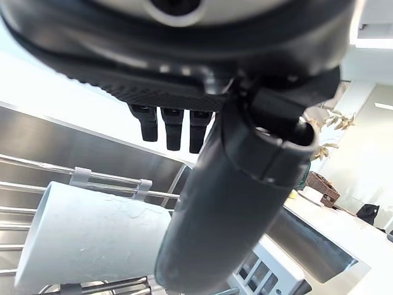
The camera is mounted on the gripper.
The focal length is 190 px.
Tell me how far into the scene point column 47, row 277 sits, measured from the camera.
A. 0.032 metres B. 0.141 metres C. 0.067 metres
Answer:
B
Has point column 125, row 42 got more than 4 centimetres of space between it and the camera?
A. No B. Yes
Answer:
B
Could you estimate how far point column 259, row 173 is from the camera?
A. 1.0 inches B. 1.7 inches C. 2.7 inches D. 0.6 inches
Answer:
C
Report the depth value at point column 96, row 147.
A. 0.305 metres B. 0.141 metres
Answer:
A
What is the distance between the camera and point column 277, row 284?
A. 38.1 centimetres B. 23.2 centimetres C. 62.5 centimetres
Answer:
B
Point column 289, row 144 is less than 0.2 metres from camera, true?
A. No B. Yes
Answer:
B
